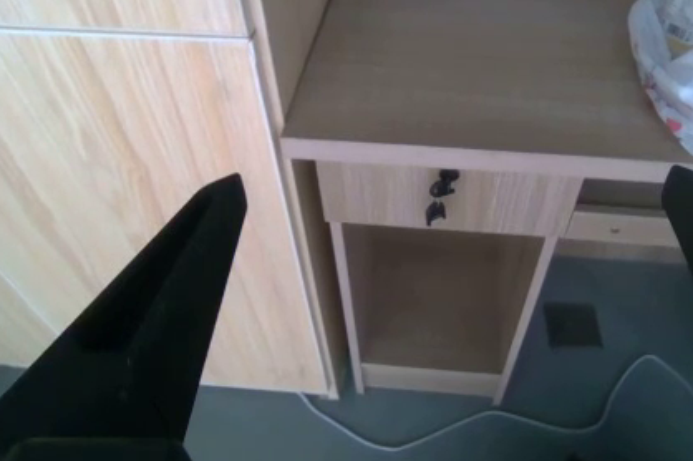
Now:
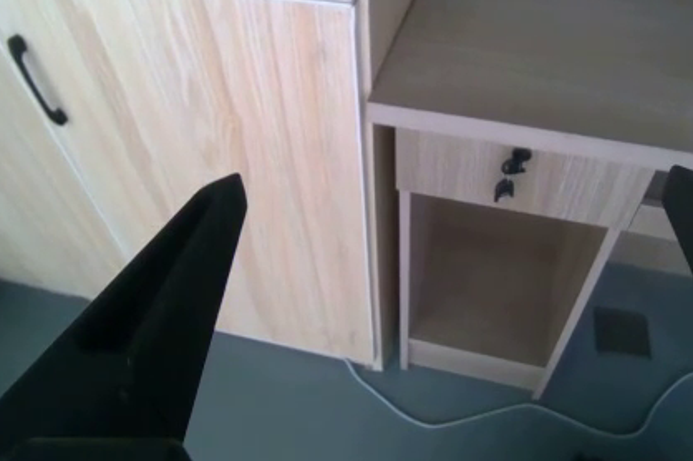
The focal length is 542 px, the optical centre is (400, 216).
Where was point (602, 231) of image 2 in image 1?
[539, 240]
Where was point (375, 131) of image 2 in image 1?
[294, 167]
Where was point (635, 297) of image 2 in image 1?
[582, 289]
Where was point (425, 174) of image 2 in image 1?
[353, 204]
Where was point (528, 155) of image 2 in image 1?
[455, 175]
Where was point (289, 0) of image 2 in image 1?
[179, 40]
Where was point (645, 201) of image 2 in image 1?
[579, 208]
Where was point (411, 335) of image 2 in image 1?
[363, 360]
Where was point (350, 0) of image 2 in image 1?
[246, 35]
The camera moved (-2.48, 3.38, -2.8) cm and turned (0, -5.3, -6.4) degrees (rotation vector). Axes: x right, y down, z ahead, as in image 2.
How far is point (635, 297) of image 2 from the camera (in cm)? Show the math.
In image 1: (582, 289)
Lens distortion: small
With the camera's turn undone = (582, 289) rotated by (0, 5.3, 6.4) degrees = (630, 315)
Disparity in y = 315 - 297 = 18 px
Pixels from centre = 315 - 216 = 99 px
Depth = (focal length * move down - pixels from centre * move ahead) / disparity = (542 * 3.38 - 99 * (-2.8)) / 18 = (1831.96 - (-277.2)) / 18 = 2109.16 / 18 = 117.2 cm
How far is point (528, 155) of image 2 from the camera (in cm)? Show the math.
In image 1: (455, 175)
Lens distortion: small
With the camera's turn undone = (455, 175) rotated by (0, 5.3, 6.4) degrees = (510, 184)
Disparity in y = 184 - 155 = 29 px
Pixels from centre = 184 - 216 = -32 px
Depth = (focal length * move down - pixels from centre * move ahead) / disparity = (542 * 3.38 - (-32) * (-2.8)) / 29 = (1831.96 - 89.6) / 29 = 1742.36 / 29 = 60.1 cm
